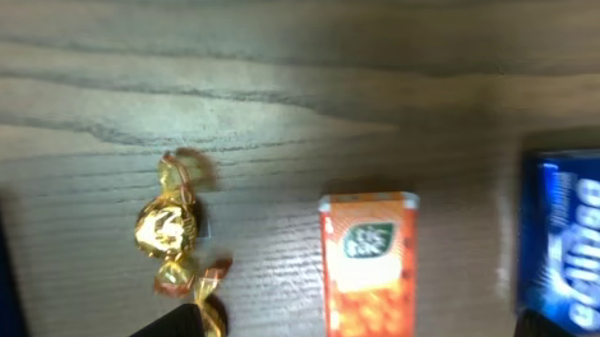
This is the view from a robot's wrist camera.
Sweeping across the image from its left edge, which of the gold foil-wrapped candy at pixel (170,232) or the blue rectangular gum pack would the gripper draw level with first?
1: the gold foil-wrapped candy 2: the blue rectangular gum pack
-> 1
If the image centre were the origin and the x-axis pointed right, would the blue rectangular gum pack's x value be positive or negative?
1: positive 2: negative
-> 1
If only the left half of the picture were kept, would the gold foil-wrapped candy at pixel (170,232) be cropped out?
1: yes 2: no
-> 2
